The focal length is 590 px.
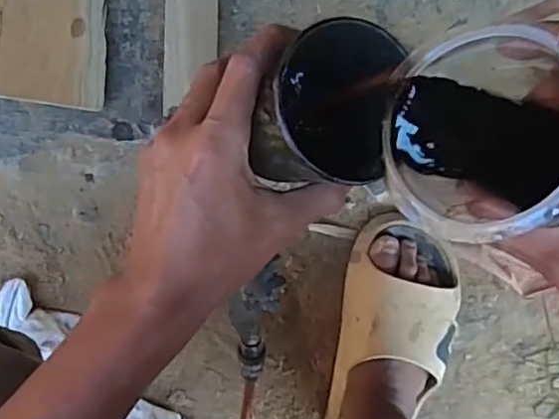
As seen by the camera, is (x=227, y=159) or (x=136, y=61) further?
(x=136, y=61)

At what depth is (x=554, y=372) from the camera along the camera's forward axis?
2.323 feet

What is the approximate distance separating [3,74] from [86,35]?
0.082 m

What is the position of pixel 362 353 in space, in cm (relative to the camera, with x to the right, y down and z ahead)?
(7.8, 13.8, 60.2)

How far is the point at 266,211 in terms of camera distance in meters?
0.321

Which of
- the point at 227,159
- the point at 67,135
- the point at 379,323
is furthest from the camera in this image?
the point at 379,323

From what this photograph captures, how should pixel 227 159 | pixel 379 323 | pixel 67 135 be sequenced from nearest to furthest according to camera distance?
pixel 227 159 → pixel 67 135 → pixel 379 323

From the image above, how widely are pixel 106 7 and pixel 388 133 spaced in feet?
1.165

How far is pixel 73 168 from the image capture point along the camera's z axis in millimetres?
554

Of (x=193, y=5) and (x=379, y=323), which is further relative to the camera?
(x=379, y=323)

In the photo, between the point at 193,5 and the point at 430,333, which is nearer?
the point at 193,5

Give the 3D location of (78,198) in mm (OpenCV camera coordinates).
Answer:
(-200, -11, 572)

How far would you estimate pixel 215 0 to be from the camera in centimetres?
54.4

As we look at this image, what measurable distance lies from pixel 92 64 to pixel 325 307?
348 mm

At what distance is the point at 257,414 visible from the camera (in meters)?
0.664

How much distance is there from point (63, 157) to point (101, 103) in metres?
0.070

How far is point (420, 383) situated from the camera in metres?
0.638

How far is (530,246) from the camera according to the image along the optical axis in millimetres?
274

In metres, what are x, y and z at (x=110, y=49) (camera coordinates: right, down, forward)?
(-0.158, -0.150, 0.532)

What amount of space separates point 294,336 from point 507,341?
0.232 metres

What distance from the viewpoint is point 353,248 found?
2.094ft

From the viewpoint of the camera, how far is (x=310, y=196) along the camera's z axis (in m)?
0.335

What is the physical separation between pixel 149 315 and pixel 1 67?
0.326 m
